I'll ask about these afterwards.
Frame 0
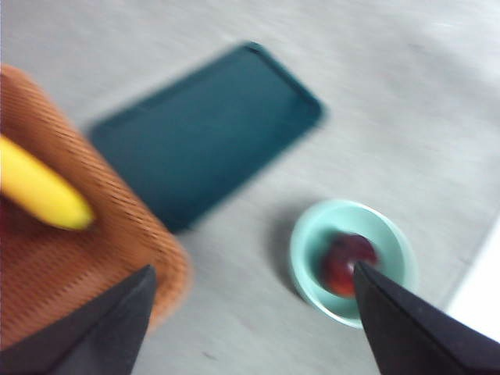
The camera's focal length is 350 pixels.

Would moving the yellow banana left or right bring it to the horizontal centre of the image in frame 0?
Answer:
right
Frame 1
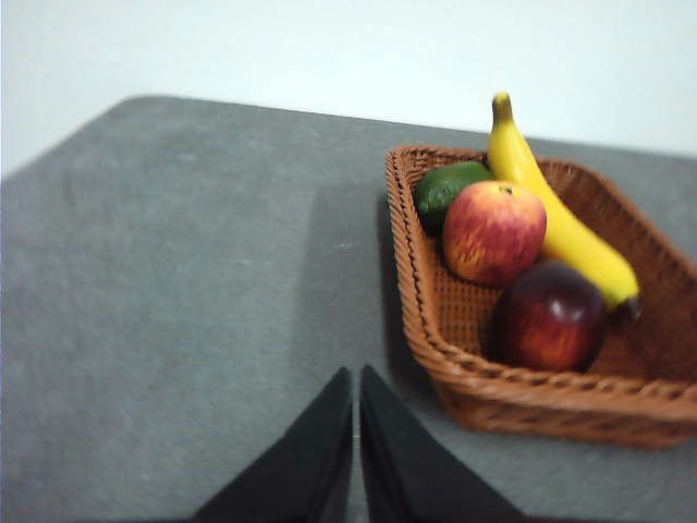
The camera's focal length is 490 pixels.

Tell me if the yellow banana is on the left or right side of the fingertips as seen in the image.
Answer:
right
